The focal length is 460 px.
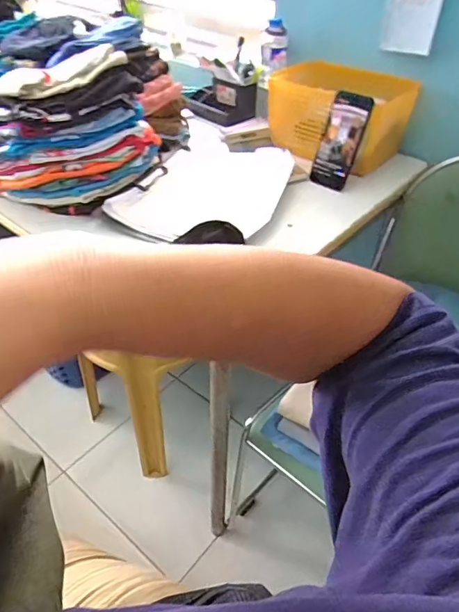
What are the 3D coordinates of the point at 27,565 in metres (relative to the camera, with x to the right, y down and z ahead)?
(-0.135, 0.174, 0.306)

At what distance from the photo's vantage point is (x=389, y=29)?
863 mm

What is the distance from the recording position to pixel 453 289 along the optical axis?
963 millimetres

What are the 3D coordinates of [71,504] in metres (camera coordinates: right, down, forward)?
(-0.386, 0.485, 1.118)

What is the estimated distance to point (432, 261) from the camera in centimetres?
101.6

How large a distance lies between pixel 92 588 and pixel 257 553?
1.986 feet

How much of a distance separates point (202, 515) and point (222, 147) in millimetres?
859

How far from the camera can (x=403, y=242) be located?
1040 millimetres

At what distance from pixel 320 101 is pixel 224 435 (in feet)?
2.189

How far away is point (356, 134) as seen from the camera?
0.806m

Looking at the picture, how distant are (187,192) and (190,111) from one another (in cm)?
38.7

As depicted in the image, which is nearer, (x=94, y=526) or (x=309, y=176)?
(x=309, y=176)

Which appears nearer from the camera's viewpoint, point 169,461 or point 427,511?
point 427,511

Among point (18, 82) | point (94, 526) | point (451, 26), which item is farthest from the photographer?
point (94, 526)

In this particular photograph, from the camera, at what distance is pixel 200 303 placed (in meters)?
0.203

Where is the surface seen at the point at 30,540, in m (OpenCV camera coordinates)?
(-0.139, 0.164, 0.321)

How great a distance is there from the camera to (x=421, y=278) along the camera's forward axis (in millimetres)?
1066

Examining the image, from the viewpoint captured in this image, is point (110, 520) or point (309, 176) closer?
point (309, 176)

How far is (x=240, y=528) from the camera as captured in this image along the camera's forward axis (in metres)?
1.045

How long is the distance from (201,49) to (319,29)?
425mm

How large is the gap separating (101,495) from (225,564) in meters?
0.359

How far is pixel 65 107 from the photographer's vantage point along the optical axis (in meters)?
0.668

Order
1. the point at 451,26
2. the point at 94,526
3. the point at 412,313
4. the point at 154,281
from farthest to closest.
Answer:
the point at 94,526, the point at 451,26, the point at 412,313, the point at 154,281
